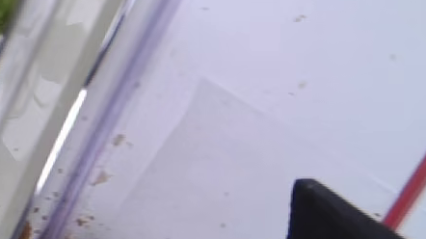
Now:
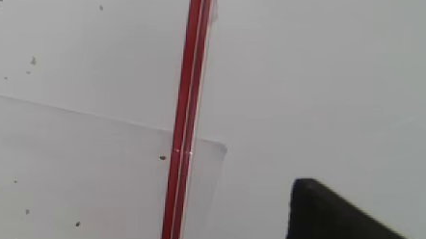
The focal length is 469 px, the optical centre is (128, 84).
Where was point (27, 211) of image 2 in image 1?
[223, 225]
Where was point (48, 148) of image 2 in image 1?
[272, 174]
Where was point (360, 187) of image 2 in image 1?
out of view
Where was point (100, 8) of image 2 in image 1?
[389, 60]
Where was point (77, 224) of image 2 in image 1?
out of view
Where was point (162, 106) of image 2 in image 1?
[398, 170]
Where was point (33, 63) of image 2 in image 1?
[299, 88]
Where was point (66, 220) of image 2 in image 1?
out of view
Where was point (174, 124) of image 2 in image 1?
[401, 191]
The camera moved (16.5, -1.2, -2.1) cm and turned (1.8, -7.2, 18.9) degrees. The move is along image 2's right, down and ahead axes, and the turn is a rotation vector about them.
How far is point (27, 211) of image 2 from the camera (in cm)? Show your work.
In image 1: (223, 225)
Lens distortion: small
Without the rotation = (223, 225) rotated by (-1.8, 7.2, -18.9) degrees = (332, 197)
Disparity in x = 332 - 27 = 305 px
Pixels from centre = 332 - 128 = 204 px
Depth = (focal length * move right - pixels from centre * move ahead) / disparity = (469 * 16.5 - 204 * (-2.1)) / 305 = (7738.5 - (-428.4)) / 305 = 8166.9 / 305 = 26.8 cm
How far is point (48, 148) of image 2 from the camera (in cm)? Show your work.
In image 1: (272, 174)
Lens distortion: small
Without the rotation = (272, 174) rotated by (-1.8, 7.2, -18.9) degrees = (365, 130)
Disparity in x = 365 - 48 = 317 px
Pixels from centre = 365 - 128 = 237 px
Depth = (focal length * move right - pixels from centre * move ahead) / disparity = (469 * 16.5 - 237 * (-2.1)) / 317 = (7738.5 - (-497.7)) / 317 = 8236.2 / 317 = 26.0 cm
